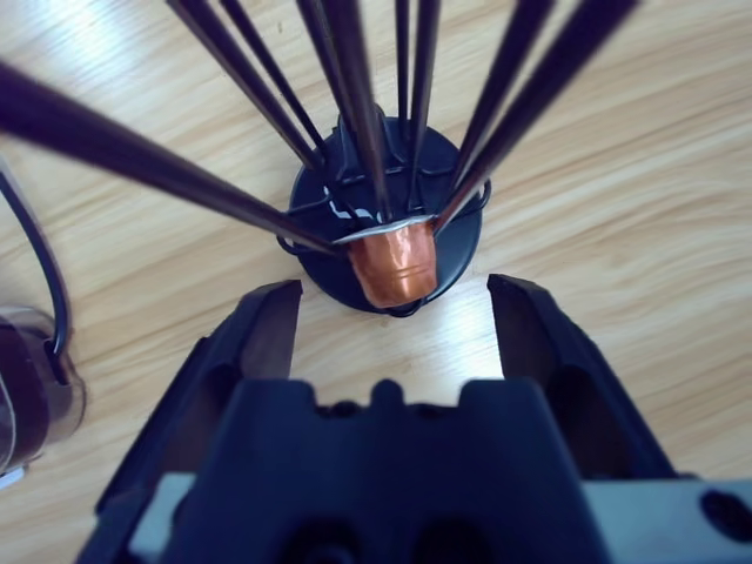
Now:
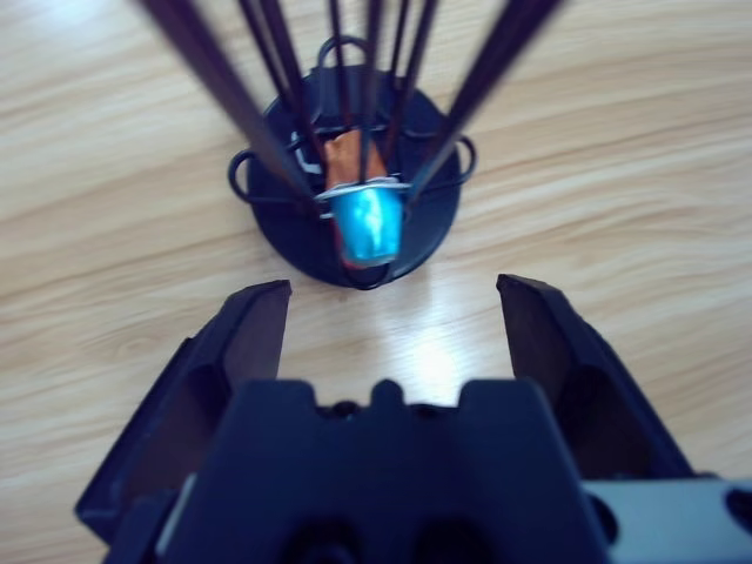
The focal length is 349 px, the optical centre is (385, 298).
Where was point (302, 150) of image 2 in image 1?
[334, 201]
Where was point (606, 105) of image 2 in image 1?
[618, 106]
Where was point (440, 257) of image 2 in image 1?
[471, 275]
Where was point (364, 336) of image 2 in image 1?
[409, 355]
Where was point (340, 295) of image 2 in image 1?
[381, 321]
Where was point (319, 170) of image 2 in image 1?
[349, 216]
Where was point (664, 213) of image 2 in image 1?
[695, 202]
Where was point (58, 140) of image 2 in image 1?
[134, 218]
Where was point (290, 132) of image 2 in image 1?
[322, 187]
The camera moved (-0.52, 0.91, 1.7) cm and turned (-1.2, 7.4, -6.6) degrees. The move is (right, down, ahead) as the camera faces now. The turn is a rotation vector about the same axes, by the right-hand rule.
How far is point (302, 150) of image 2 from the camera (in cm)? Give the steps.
Match in image 1: (334, 201)
Lens distortion: small
Without the rotation = (334, 201) rotated by (1.2, -7.4, 6.6) degrees = (299, 182)
Shift in y = 182 − 150 = 32 px
Pixels from centre = 182 − 298 = -116 px
Depth = (focal length × move down − pixels from centre × move ahead) / shift = (349 × 0.91 − (-116) × 1.7) / 32 = (317.59 − (-197.2)) / 32 = 514.79 / 32 = 16.1 cm
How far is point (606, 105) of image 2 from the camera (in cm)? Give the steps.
Match in image 1: (618, 106)
Lens distortion: small
Without the rotation = (618, 106) rotated by (1.2, -7.4, 6.6) degrees = (579, 135)
Shift in y = 135 − 105 = 30 px
Pixels from centre = 135 − 298 = -163 px
Depth = (focal length × move down − pixels from centre × move ahead) / shift = (349 × 0.91 − (-163) × 1.7) / 30 = (317.59 − (-277.1)) / 30 = 594.69 / 30 = 19.8 cm
